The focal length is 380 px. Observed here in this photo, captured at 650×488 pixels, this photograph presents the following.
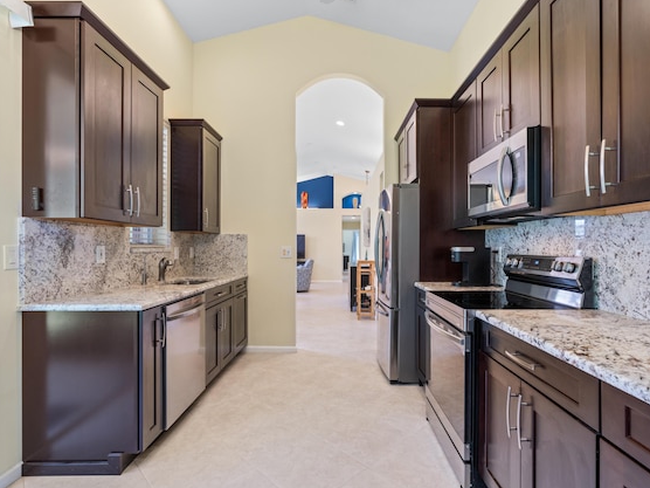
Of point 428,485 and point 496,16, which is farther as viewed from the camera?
point 496,16

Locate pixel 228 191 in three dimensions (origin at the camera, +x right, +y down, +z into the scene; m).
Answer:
(-1.04, -0.57, 4.19)

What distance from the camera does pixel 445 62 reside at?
401 cm

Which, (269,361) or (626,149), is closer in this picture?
(626,149)

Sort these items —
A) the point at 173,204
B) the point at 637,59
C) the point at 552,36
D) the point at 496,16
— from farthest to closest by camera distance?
the point at 173,204
the point at 496,16
the point at 552,36
the point at 637,59

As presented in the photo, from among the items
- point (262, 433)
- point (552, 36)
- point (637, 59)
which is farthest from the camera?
point (262, 433)

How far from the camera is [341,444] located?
2.24 meters

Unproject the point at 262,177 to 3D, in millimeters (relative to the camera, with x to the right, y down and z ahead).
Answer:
(-671, -722, 4159)

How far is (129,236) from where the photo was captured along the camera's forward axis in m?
2.95

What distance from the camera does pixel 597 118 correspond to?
130cm

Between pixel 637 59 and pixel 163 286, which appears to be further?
pixel 163 286

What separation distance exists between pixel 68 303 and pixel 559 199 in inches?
94.3

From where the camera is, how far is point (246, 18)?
3942 millimetres

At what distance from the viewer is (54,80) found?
1954 mm

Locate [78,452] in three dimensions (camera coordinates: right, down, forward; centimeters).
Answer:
(-125, 106, 201)

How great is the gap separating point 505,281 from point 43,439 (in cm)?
293

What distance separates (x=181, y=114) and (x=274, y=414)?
300 centimetres

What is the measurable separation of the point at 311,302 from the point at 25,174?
633 cm

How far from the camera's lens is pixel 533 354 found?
124 centimetres

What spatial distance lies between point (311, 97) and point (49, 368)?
525 cm

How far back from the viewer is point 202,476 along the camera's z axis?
6.41 ft

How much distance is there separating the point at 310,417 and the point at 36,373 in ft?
5.16

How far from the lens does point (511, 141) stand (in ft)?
6.27
